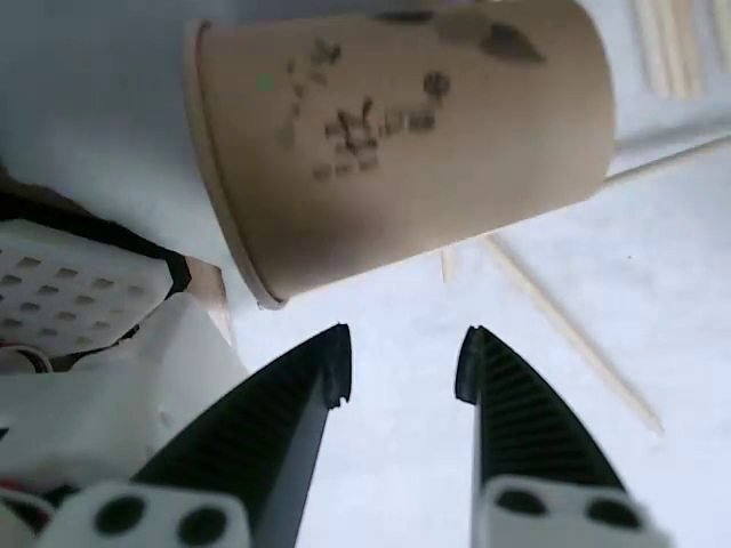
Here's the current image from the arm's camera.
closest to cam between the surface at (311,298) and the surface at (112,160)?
The surface at (112,160)

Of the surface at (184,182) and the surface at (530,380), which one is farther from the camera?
The surface at (184,182)

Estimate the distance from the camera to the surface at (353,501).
23.0 cm

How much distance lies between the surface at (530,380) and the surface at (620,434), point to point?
15.9 cm

